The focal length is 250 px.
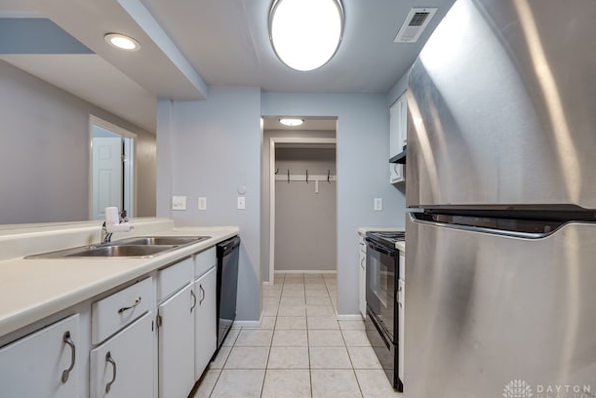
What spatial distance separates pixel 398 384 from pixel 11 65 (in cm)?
376

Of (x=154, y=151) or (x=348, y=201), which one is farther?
(x=154, y=151)

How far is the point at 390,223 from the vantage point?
8.47 ft

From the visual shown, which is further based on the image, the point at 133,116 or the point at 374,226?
the point at 133,116

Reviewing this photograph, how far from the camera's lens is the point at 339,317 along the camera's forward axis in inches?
100

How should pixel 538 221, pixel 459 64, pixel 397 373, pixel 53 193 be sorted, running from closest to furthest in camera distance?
pixel 538 221, pixel 459 64, pixel 397 373, pixel 53 193

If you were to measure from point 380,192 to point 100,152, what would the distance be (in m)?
3.40

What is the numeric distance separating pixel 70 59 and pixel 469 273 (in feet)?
9.60

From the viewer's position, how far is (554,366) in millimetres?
346

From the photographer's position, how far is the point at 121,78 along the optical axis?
2372 millimetres

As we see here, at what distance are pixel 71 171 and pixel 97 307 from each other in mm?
2609

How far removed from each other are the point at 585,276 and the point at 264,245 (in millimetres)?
3537

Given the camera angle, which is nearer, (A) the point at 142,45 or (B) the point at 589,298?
(B) the point at 589,298

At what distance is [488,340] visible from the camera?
444 mm

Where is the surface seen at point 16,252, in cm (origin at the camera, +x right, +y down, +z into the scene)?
(-117, 22, 106)

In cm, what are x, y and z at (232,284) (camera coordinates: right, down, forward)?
(-56, 73, 218)

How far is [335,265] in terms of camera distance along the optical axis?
424cm

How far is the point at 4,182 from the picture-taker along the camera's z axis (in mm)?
2049

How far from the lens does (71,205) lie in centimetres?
264

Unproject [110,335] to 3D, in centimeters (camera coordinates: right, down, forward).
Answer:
(-61, 44, 84)

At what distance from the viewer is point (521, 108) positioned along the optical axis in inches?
15.0

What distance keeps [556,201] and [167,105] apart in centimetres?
279

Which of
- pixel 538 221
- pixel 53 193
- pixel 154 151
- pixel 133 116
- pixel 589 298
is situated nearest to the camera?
pixel 589 298
